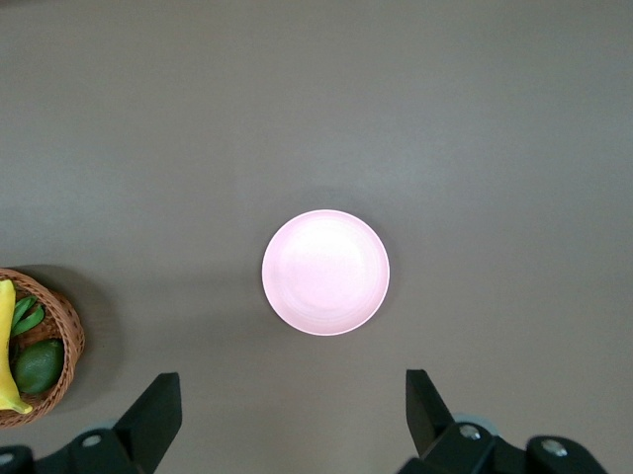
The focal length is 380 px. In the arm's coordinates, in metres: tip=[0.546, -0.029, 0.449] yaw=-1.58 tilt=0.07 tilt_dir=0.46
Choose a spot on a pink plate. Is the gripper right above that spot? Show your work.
Pink plate: pixel (326, 262)
Going straight down, the gripper lands at: (318, 260)
Error right in the image ≈ 0.014 m
Error up in the image ≈ -0.003 m
Image right, in the arm's axes = (cos(yaw), sin(yaw)) = (cos(-1.58), sin(-1.58)) = (-0.009, -1.000)
Image up, in the arm's axes = (-sin(yaw), cos(yaw)) = (1.000, -0.009)
Move = error right × image right + error up × image up = 0.014 × (-0.009, -1.000) + (-0.003) × (1.000, -0.009) = (-0.003, -0.014) m
New position = tip + move = (0.546, -0.029) + (-0.003, -0.014) = (0.543, -0.043) m
Distance to move = √((-0.003)² + (-0.014)²) = 0.014 m
Lined up (within 0.02 m)? 0.014 < 0.02, so yes
